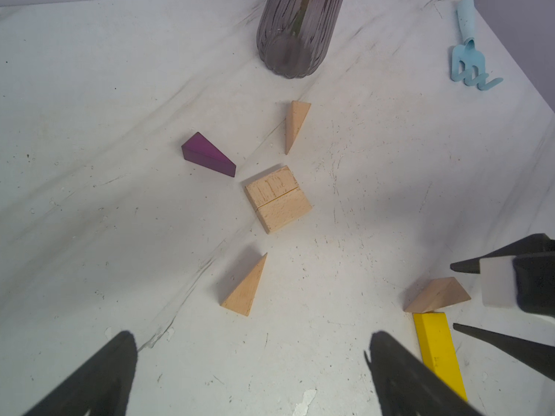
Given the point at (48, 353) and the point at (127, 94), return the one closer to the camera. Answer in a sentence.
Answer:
Looking at the point at (48, 353) and the point at (127, 94), the camera sits closer to the point at (48, 353).
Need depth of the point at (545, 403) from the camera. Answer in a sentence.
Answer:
From where the picture was taken, the point at (545, 403) is about 30.1 cm away.
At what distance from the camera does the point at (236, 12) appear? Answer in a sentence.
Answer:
Along the camera's viewing axis, the point at (236, 12) is 37.9 cm out.
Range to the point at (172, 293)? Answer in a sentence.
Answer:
The camera sees the point at (172, 293) at a depth of 23.9 cm.
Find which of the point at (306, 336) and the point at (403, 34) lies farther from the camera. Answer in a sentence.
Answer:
Of the point at (306, 336) and the point at (403, 34), the more distant from the viewpoint is the point at (403, 34).
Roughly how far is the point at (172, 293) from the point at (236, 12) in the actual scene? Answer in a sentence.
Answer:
In the real scene, the point at (172, 293) and the point at (236, 12) are separated by 39.2 cm, point to point.
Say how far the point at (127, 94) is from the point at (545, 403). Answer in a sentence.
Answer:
distance from the point at (127, 94) to the point at (545, 403) is roughly 58.3 cm
